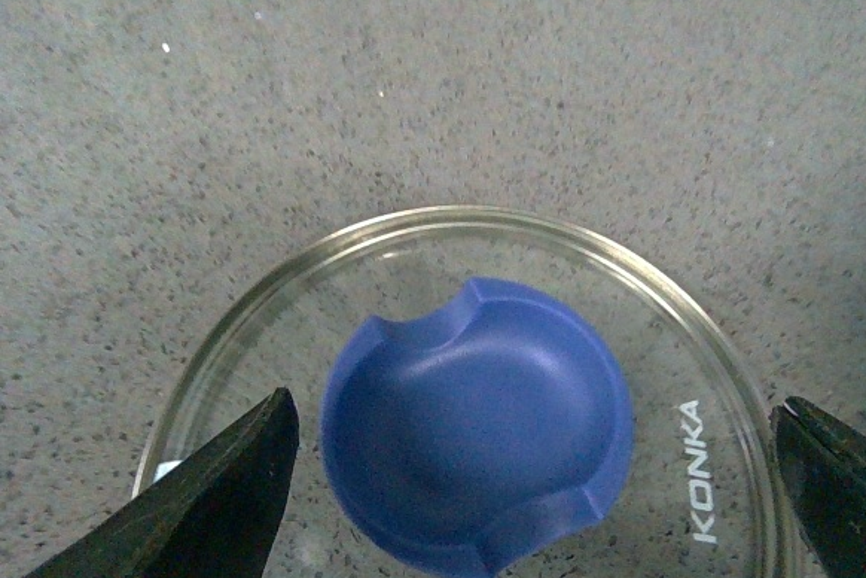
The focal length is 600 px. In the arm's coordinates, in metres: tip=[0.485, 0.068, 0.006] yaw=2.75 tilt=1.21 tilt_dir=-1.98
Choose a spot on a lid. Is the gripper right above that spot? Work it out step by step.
Lid: at (692, 556)
Going straight down, the gripper lands at: (513, 456)
Offset right in the picture ≈ 0.051 m
Offset up in the picture ≈ -0.005 m
Picture right, in the arm's axes = (cos(yaw), sin(yaw)) = (cos(2.75), sin(2.75)) = (-0.924, 0.382)
Picture up, in the arm's axes = (-sin(yaw), cos(yaw)) = (-0.382, -0.924)
Move = offset right · picture right + offset up · picture up = 0.051 · (-0.924, 0.382) + (-0.005) · (-0.382, -0.924) = (-0.045, 0.024) m
Target = tip + move = (0.485, 0.068) + (-0.045, 0.024) = (0.440, 0.092) m
Length of the move = √((-0.045)² + 0.024²) = 0.051 m
Lined up (within 0.02 m)? 0.051 ≥ 0.02, so no
